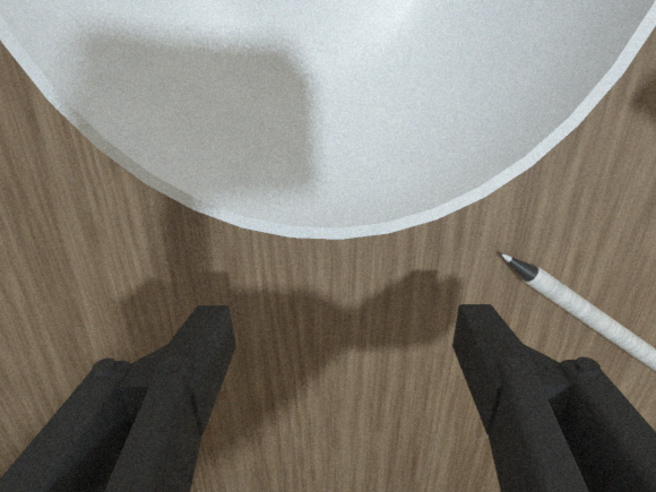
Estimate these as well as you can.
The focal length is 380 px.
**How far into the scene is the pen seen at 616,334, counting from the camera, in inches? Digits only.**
5.7

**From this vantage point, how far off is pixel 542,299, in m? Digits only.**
0.147

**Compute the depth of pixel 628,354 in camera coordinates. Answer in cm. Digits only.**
15.7

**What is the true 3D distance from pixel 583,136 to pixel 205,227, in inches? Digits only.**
5.1

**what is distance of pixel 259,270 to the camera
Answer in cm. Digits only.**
14.4

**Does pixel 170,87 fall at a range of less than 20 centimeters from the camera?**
Yep

